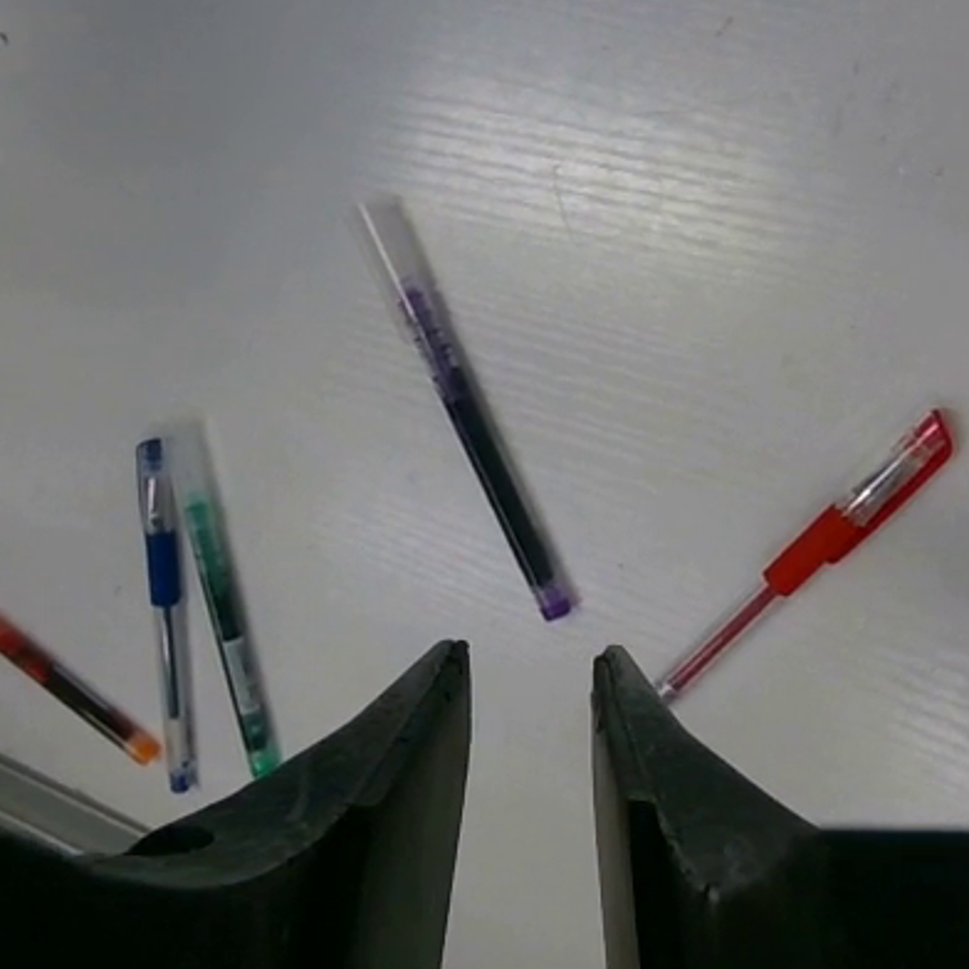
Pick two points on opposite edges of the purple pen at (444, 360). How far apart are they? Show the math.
Real size ≈ 14.2 cm
Edges: (374, 202), (560, 620)
Size in the image = √((560 − 374)² + (620 − 202)²) = 458 px
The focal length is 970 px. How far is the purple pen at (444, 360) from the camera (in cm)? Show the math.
Distance = focal length × real size / size in the image = 970 × 14.2 / 458 = 30.1 cm
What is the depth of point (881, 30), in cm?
23.6
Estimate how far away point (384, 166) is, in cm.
29.3
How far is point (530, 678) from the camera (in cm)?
32.6
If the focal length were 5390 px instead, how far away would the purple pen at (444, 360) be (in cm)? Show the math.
Distance = focal length × real size / size in the image = 5390 × 14.2 / 458 = 167.1 cm
